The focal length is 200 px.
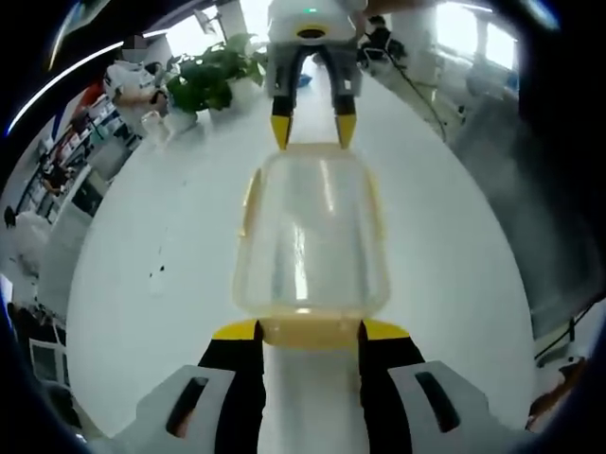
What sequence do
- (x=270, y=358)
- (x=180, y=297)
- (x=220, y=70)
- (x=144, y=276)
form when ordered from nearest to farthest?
(x=270, y=358) → (x=180, y=297) → (x=144, y=276) → (x=220, y=70)

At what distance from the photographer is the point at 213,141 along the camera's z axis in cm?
47.4

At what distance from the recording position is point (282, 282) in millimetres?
186

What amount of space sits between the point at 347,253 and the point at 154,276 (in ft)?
1.053

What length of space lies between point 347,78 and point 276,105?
82 millimetres

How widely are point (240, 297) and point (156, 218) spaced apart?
287 mm

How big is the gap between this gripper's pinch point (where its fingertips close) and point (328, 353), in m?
0.108

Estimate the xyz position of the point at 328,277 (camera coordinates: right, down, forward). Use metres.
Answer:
(0.018, 0.048, 0.184)

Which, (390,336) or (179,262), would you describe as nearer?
(390,336)

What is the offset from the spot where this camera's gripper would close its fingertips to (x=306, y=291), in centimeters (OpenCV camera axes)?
(0.0, 1.0, 5.3)

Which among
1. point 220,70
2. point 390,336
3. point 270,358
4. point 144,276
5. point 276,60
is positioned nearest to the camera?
point 390,336

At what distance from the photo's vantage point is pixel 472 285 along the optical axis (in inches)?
7.61

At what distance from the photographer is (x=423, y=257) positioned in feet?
0.752

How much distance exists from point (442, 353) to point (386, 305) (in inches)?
3.91

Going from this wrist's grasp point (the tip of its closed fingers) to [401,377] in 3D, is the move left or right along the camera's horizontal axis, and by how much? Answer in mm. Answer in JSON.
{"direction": "right", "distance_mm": 35}

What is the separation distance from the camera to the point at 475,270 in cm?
20.2

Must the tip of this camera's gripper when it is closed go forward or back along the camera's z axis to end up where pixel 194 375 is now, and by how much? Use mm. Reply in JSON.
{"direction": "back", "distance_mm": 75}

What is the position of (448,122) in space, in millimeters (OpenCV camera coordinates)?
(1573, -1173, 1622)

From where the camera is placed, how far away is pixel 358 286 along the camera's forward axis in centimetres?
18.1

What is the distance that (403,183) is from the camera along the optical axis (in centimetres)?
30.1

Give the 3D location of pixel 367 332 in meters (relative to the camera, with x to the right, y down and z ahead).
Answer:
(0.029, 0.053, 0.086)

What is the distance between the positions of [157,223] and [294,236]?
0.327 m

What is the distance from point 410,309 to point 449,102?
308.1cm

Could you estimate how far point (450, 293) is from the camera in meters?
0.197

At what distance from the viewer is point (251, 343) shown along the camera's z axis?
0.258ft

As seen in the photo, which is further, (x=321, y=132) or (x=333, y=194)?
(x=321, y=132)

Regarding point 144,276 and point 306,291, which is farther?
point 144,276
